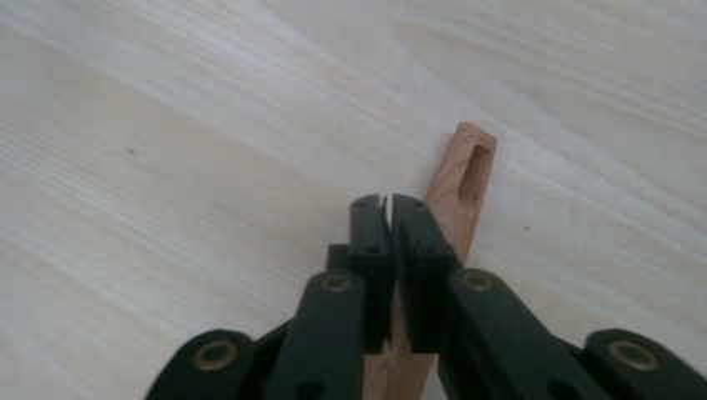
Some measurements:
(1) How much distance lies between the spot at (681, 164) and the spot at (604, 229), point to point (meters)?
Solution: 0.034 m
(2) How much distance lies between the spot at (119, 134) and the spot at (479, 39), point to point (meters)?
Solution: 0.149 m
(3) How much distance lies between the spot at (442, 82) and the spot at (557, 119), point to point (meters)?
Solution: 0.043 m
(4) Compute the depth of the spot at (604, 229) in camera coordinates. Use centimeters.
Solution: 12.8 cm
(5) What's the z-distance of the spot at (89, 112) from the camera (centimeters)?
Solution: 15.2 cm
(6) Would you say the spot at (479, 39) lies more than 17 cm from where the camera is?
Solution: no
